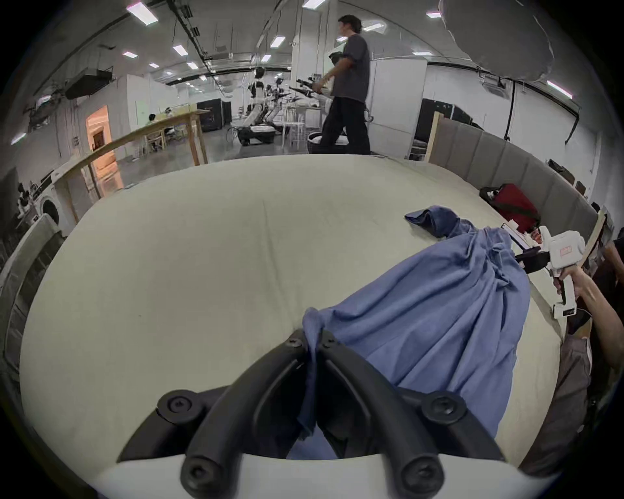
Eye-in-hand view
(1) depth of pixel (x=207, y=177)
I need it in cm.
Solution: 53.5 centimetres
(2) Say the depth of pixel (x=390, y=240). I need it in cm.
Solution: 31.8 centimetres
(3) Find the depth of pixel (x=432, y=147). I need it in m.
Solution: 0.941 metres
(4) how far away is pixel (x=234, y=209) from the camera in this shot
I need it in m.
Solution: 0.371 metres
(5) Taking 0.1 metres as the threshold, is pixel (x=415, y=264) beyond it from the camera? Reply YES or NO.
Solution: YES
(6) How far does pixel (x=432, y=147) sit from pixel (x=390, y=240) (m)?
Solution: 1.130 metres
